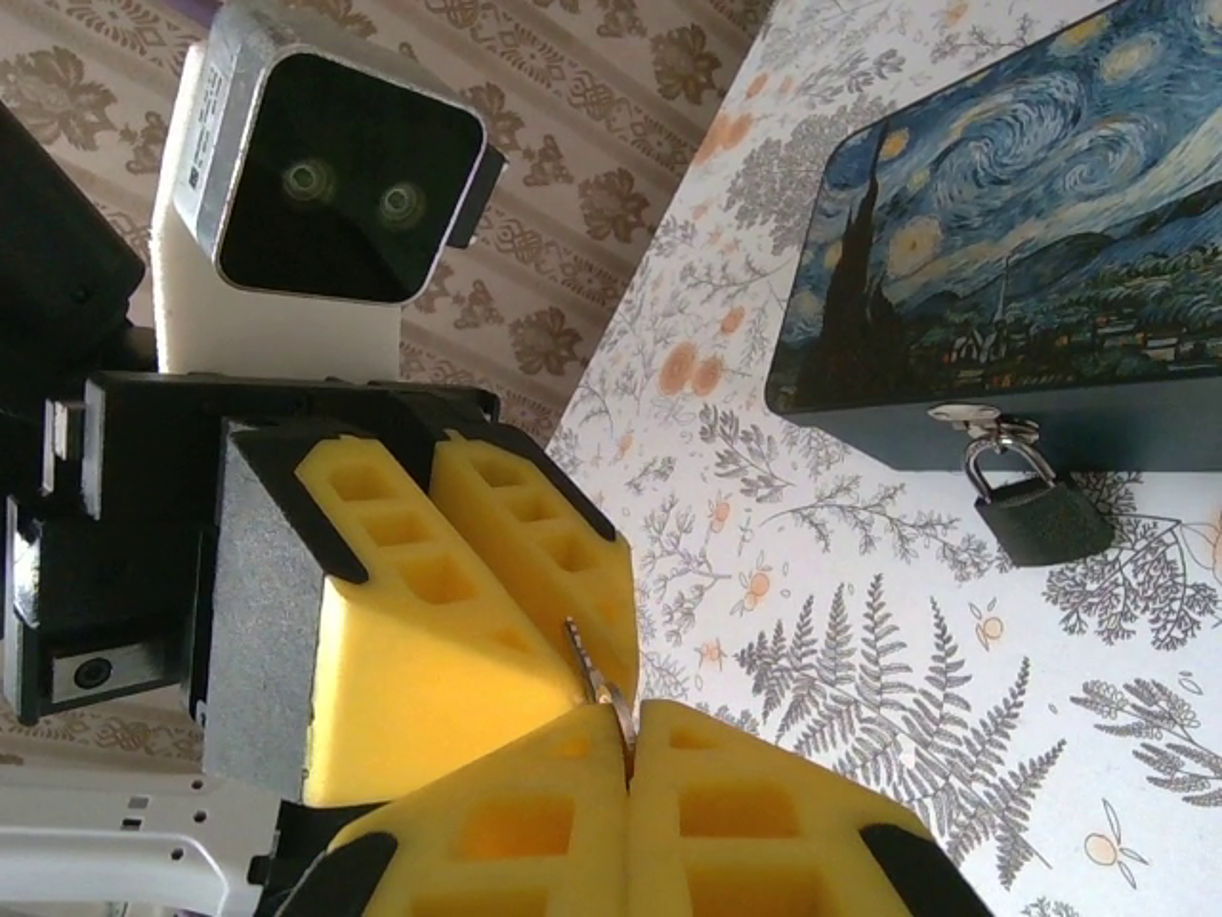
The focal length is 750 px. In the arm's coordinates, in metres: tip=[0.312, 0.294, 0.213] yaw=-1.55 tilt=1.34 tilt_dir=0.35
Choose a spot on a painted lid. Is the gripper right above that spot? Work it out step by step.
Painted lid: at (1012, 230)
Spot straight below the gripper: right of the image
Offset right in the image ≈ 0.048 m, after correcting for the viewing angle (in raw pixels, the point is left of the landing spot)
Offset up in the image ≈ 0.166 m
Image right, in the arm's axes = (cos(yaw), sin(yaw)) = (cos(-1.55), sin(-1.55)) = (0.021, -1.000)
Image up, in the arm's axes = (-sin(yaw), cos(yaw)) = (1.000, 0.021)
Move = offset right × image right + offset up × image up = 0.048 × (0.021, -1.000) + 0.166 × (1.000, 0.021) = (0.167, -0.045) m
Goal = tip + move = (0.312, 0.294) + (0.167, -0.045) = (0.479, 0.249) m
Length of the move = √(0.167² + (-0.045)²) = 0.173 m
Lined up (within 0.02 m)? 0.173 ≥ 0.02, so no
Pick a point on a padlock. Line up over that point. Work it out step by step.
Padlock: at (1032, 501)
Spot straight below the gripper: right of the image
Offset right in the image ≈ 0.002 m
Offset up in the image ≈ 0.113 m
Image right, in the arm's axes = (cos(yaw), sin(yaw)) = (cos(-1.55), sin(-1.55)) = (0.021, -1.000)
Image up, in the arm's axes = (-sin(yaw), cos(yaw)) = (1.000, 0.021)
Move = offset right × image right + offset up × image up = 0.002 × (0.021, -1.000) + 0.113 × (1.000, 0.021) = (0.113, 0.000) m
Goal = tip + move = (0.312, 0.294) + (0.113, 0.000) = (0.425, 0.294) m
Length of the move = √(0.113² + 0.000²) = 0.113 m
Already lined up (within 0.02 m)? 0.113 ≥ 0.02, so no
